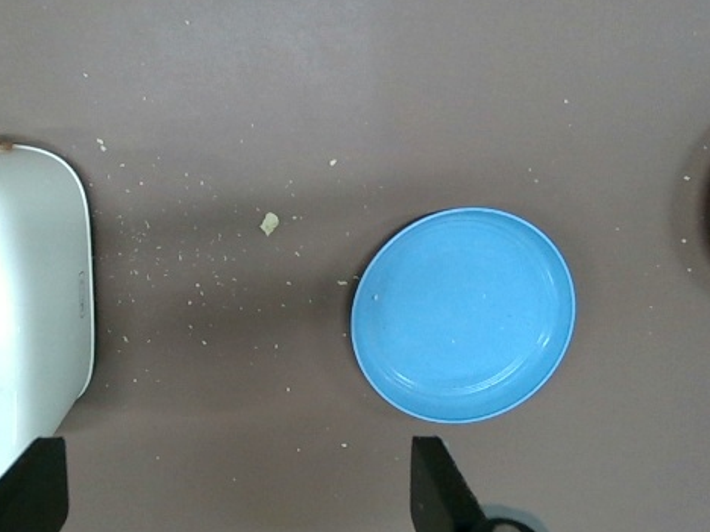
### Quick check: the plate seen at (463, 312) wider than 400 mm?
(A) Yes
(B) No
B

